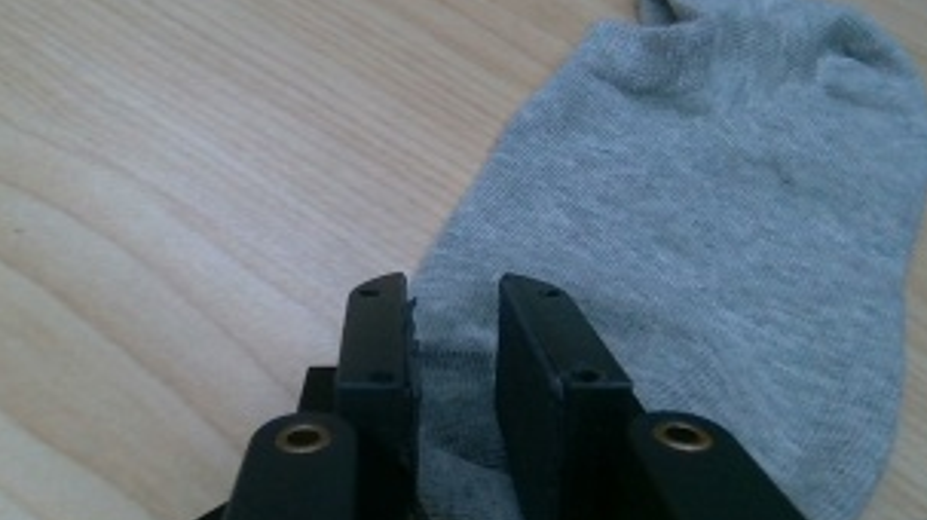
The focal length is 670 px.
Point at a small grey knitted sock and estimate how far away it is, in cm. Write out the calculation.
Position in the image: (702, 185)
Opposite edges: (427, 257), (900, 318)
Size in pixels = sqrt((900 - 427)**2 + (318 - 257)**2) = 477 px
Physical size ~ 8.6 cm
Depth = focal length * physical size / size in pixels = 670 * 8.6 / 477 = 12.1 cm
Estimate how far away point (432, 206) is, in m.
0.132
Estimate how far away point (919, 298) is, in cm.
13.2
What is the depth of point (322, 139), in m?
0.139
